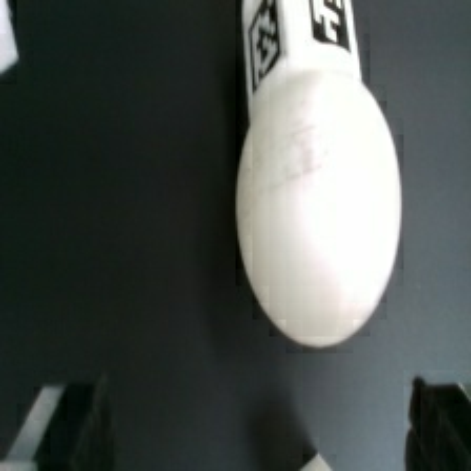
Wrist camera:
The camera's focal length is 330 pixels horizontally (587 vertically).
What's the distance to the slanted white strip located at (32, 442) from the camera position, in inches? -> Roughly 2.6 in.
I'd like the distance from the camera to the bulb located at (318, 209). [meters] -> Roughly 0.101 m.
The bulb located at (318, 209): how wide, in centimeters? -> Roughly 5.4 cm.
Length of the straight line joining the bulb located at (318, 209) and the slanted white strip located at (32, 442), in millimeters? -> Roughly 79 mm.
